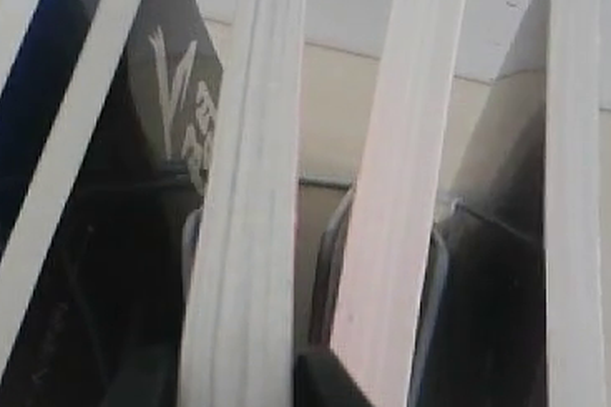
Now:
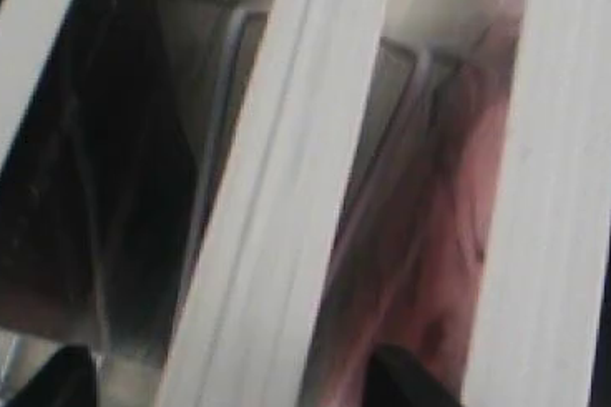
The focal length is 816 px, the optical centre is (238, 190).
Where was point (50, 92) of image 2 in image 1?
[45, 302]
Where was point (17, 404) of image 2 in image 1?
on the gripper
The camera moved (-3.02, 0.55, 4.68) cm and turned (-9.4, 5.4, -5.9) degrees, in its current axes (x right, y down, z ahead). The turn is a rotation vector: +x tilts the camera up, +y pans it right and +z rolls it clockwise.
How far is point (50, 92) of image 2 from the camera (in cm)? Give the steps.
Same point in image 1: (45, 302)
Lens distortion: small
With the camera's turn undone = (45, 302) rotated by (9.4, -5.4, 5.9) degrees = (-41, 144)
Parallax in x = -41 - 50 = -91 px
Pixels from centre = -41 - 238 = -279 px
Depth = (focal length * move right - pixels from centre * move ahead) / parallax = (816 * (-3.02) - (-279) * 4.68) / (-91) = (-2464.32 - (-1305.72)) / (-91) = -1158.6 / (-91) = 12.7 cm
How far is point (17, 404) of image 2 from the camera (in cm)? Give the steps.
Same point in image 1: it moves with the camera, so can't triangulate
Estimated depth: about 9.6 cm
